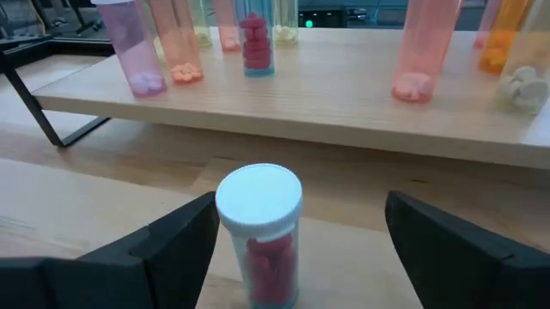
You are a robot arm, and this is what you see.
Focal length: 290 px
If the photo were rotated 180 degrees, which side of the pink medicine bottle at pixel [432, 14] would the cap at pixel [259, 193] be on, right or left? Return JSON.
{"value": "right"}

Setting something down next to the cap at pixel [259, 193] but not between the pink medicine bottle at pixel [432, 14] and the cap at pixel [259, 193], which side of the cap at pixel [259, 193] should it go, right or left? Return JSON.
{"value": "left"}

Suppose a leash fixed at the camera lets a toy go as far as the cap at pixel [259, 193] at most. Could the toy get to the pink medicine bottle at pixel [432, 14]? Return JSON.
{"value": "no"}

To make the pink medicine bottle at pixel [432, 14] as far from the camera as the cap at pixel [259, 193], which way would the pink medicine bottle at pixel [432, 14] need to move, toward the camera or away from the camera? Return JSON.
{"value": "toward the camera"}

